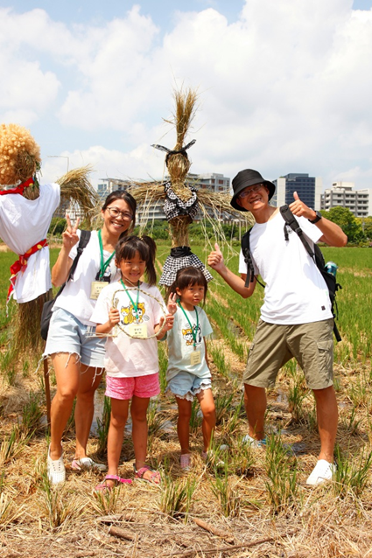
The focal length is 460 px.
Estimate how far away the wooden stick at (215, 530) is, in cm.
204.7
